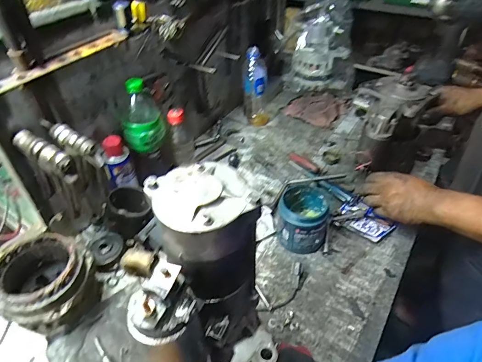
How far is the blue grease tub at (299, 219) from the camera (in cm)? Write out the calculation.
Opposite edges: (302, 184), (302, 254)
Actual span ≈ 13.3 cm
Span in pixels = 254 - 184 = 70 px
Focal length ≈ 350 px
Distance = focal length × actual span / span in pixels = 350 × 13.3 / 70 = 66.5 cm
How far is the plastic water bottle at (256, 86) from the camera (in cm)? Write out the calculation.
Opposite edges: (253, 45), (257, 125)
Actual span ≈ 21.9 cm
Span in pixels = √((257 - 253)² + (125 - 45)²) = 80 px
Distance = focal length × actual span / span in pixels = 350 × 21.9 / 80 = 95.8 cm
